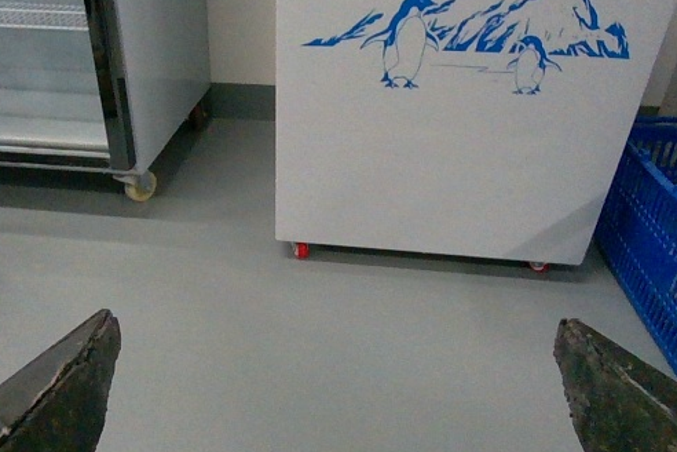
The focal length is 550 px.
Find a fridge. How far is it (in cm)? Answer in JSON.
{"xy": [472, 25], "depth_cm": 68.6}
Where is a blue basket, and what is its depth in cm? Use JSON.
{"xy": [662, 241], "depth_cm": 77.9}
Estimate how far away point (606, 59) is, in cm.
69.0
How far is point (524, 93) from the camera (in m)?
0.73
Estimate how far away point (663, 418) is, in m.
0.07
